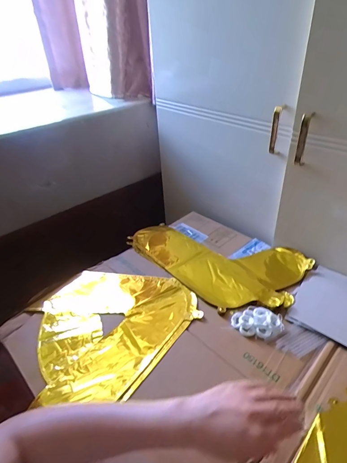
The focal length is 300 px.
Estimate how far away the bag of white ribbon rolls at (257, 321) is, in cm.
54.0
